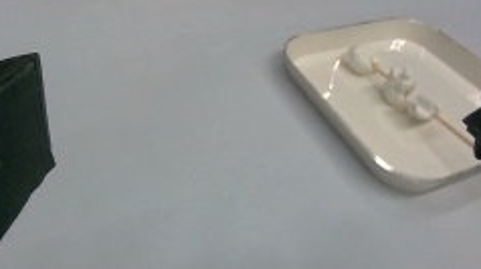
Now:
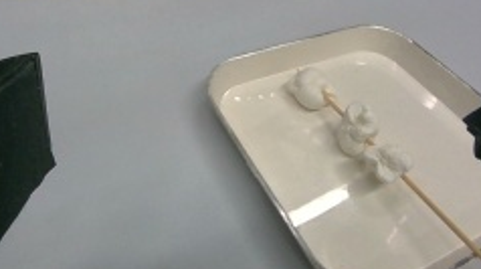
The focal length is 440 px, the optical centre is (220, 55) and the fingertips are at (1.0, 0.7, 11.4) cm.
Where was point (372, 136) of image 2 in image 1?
[412, 88]
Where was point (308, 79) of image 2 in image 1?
[359, 51]
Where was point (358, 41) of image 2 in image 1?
[396, 30]
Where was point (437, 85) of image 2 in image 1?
[463, 68]
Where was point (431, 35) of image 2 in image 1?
[454, 31]
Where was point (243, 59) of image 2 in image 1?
[309, 35]
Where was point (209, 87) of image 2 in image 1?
[286, 54]
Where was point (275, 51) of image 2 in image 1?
[333, 31]
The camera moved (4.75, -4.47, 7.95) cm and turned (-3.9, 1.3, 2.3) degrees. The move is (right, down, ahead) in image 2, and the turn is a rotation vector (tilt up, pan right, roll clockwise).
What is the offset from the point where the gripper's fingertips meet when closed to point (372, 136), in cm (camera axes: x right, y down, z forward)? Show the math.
Match in image 1: (412, 88)
Lens distortion: small
With the camera's turn undone = (412, 88) rotated by (3.9, -1.3, -2.3) degrees = (400, 50)
Disparity in y = 50 − 136 = -86 px
Pixels from centre = 50 − 55 = -5 px
Depth = (focal length × move down − pixels from centre × move ahead) / disparity = (440 × (-4.47) − (-5) × 7.95) / (-86) = (-1966.8 − (-39.75)) / (-86) = -1927.05 / (-86) = 22.4 cm
Right of the camera = (x − centre x) × depth / focal length = (372 − 220) × 22.4 / 440 = 7.7 cm
Down from the camera = (y − centre y) × depth / focal length = (136 − 55) × 22.4 / 440 = 4.1 cm
Offset = (right, down, depth) − fingertips = (7.7, 4.1, 22.4) − (1.0, 0.7, 11.4) = (6.7, 3.4, 11.0) cm
If I closed now, would that point be between the fingertips? no
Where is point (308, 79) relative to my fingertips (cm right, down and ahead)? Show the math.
Match in image 1: (359, 51)
Lens distortion: small
With the camera's turn undone = (359, 51) rotated by (3.9, -1.3, -2.3) degrees = (348, 16)
Disparity in y = 16 − 79 = -63 px
Pixels from centre = 16 − 55 = -39 px
Depth = (focal length × move down − pixels from centre × move ahead) / disparity = (440 × (-4.47) − (-39) × 7.95) / (-63) = (-1966.8 − (-310.05)) / (-63) = -1656.75 / (-63) = 26.3 cm
Right of the camera = (x − centre x) × depth / focal length = (308 − 220) × 26.3 / 440 = 5.3 cm
Down from the camera = (y − centre y) × depth / focal length = (79 − 55) × 26.3 / 440 = 1.4 cm
Offset = (right, down, depth) − fingertips = (5.3, 1.4, 26.3) − (1.0, 0.7, 11.4) = (4.3, 0.7, 14.9) cm
If I closed now, would that point be between the fingertips? no
